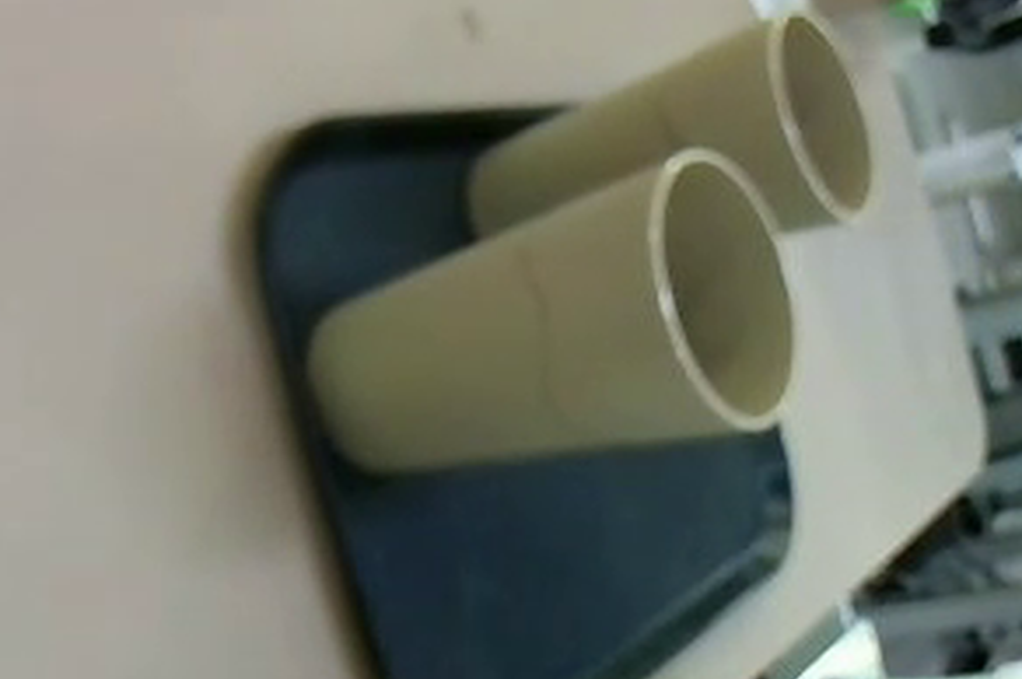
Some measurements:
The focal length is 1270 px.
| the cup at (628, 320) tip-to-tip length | 17 centimetres |
